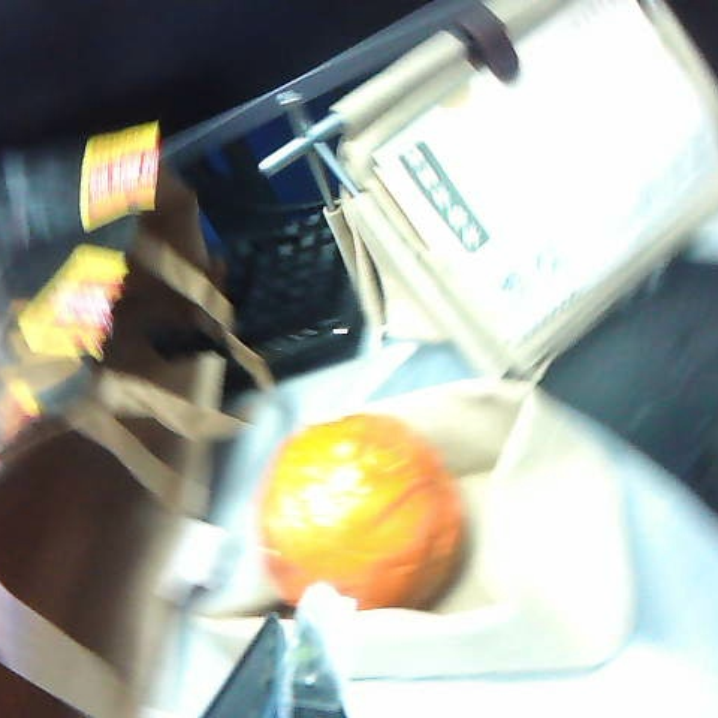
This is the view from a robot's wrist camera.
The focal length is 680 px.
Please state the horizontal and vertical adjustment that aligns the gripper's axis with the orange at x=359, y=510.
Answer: Right by 1.0 cm, down by 8.5 cm
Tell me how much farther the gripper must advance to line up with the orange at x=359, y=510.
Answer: Roughly 10.9 cm
